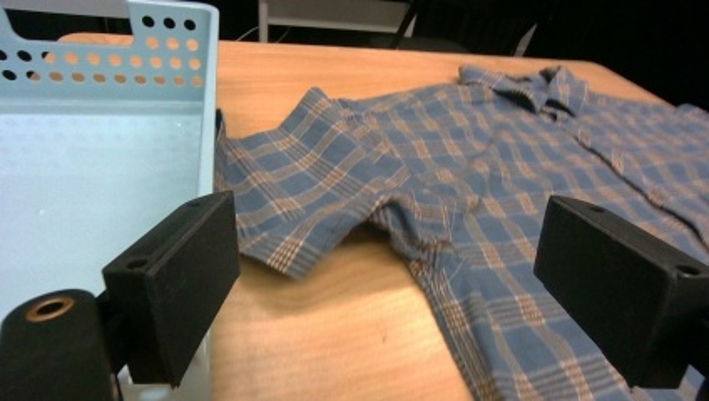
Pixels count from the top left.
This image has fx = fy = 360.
**Of pixel (159, 375) and pixel (291, 298), is the latter farther from the camera? True or false?**
true

**Which one's further back, pixel (101, 45) or pixel (49, 258)?**
pixel (101, 45)

**Between pixel (357, 313) and pixel (146, 268), what's closest to the camera?**
pixel (146, 268)

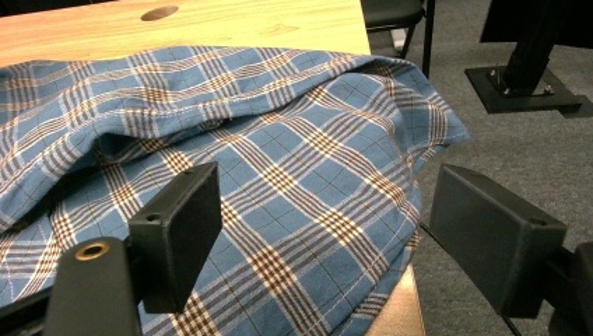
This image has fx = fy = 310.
**Of pixel (35, 214) and pixel (304, 303), is the latter farther from the camera? True or false?**
false

**Which one's further back, pixel (389, 44) or pixel (139, 42)?**
pixel (389, 44)

**Between pixel (210, 261) and pixel (449, 121), what's closest to the camera?**
pixel (210, 261)

